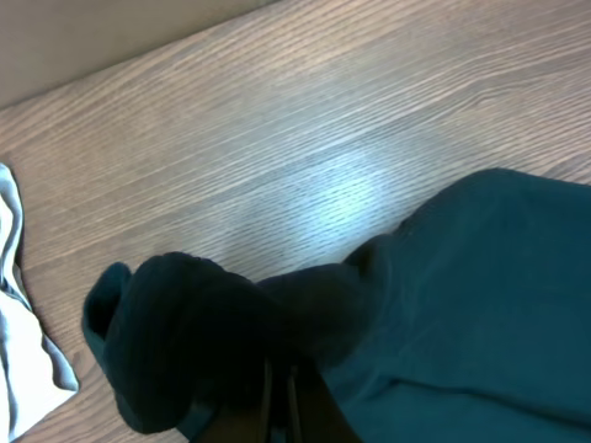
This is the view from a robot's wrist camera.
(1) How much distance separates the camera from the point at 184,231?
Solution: 37.8 cm
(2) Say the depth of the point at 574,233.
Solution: 36.8 cm
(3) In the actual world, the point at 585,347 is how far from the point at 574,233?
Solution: 10.2 cm
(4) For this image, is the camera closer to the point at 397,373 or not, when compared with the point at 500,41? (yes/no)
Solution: Yes
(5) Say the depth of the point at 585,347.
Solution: 35.9 cm
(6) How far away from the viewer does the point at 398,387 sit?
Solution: 34.4 cm
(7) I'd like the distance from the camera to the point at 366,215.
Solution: 37.9 cm
